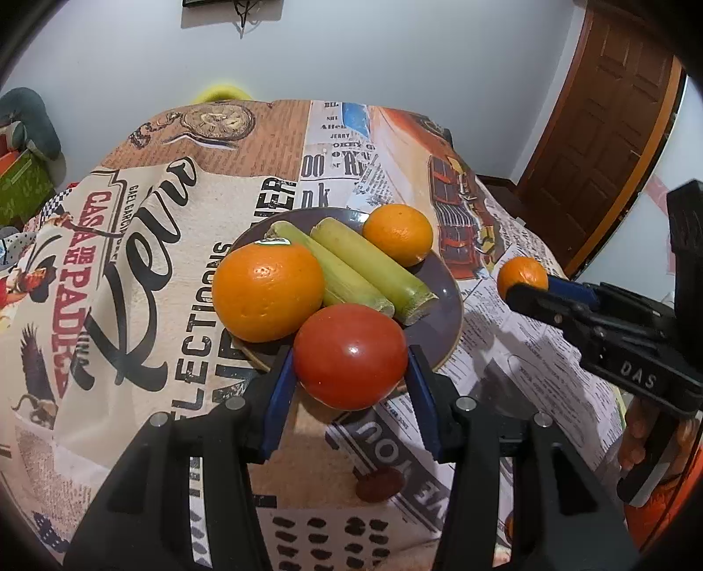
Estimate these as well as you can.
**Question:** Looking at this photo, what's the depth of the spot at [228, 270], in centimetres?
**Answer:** 12.8 centimetres

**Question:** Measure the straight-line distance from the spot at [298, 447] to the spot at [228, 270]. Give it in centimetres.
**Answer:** 10.9 centimetres

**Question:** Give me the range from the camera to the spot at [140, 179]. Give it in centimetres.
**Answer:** 24.6 centimetres

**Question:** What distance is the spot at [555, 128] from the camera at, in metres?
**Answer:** 1.312 metres

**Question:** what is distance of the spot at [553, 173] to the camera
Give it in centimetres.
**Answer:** 147.7 centimetres

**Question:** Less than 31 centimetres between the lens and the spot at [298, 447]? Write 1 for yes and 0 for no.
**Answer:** 1

